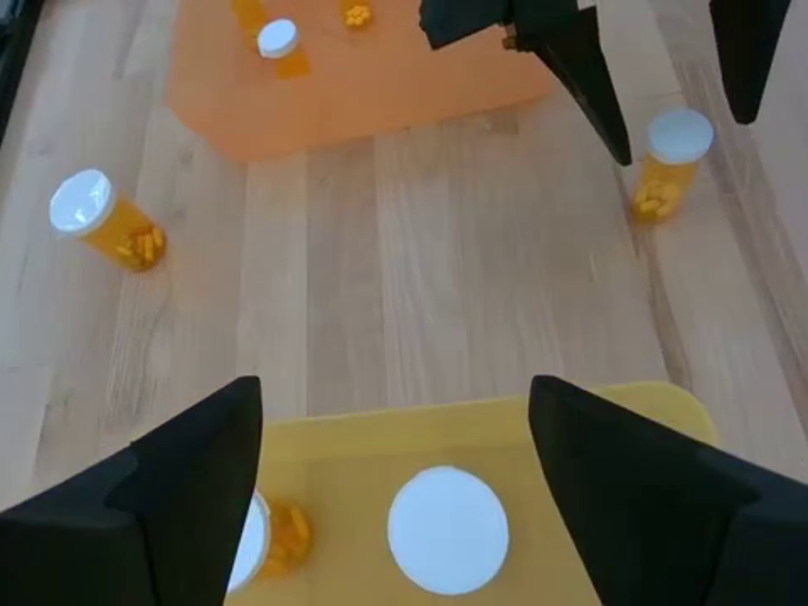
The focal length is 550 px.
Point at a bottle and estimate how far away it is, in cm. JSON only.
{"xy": [679, 132], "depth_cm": 24.2}
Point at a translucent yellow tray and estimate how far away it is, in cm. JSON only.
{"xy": [339, 462], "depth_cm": 29.2}
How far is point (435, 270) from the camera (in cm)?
31.8
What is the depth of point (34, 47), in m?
0.53
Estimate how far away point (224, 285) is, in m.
0.36
